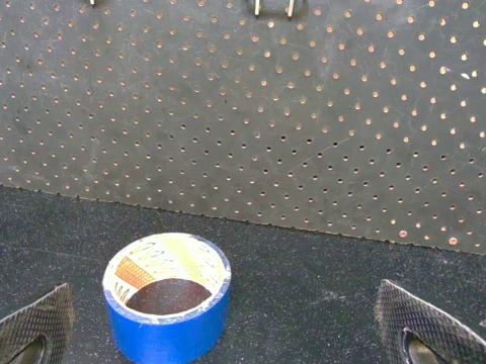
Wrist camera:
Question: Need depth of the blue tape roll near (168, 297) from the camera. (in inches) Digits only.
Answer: 10.8

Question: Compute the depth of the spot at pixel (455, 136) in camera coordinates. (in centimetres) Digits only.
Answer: 31.1

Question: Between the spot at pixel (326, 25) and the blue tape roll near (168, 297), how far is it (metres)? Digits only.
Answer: 0.263

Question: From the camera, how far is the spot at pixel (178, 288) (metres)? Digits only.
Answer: 0.284

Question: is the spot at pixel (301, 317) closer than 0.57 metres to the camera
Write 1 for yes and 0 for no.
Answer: 1

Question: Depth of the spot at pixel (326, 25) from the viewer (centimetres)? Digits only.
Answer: 28.0

